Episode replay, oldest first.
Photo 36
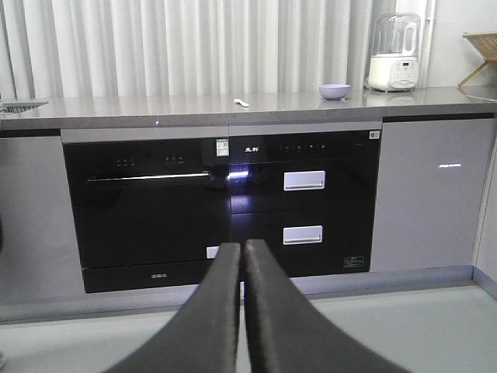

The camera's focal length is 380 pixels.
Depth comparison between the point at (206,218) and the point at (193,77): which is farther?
the point at (193,77)
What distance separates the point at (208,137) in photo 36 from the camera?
4.6 feet
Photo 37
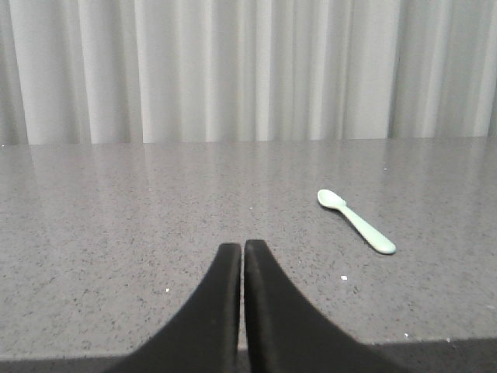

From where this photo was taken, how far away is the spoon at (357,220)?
1.5 feet
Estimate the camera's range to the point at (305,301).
0.3 feet
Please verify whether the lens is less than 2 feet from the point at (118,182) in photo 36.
no
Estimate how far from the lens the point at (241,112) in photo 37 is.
3.0 feet
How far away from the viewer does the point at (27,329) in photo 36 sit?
5.0 feet
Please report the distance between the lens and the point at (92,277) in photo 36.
5.0 feet
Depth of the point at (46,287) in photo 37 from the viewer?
1.1 feet
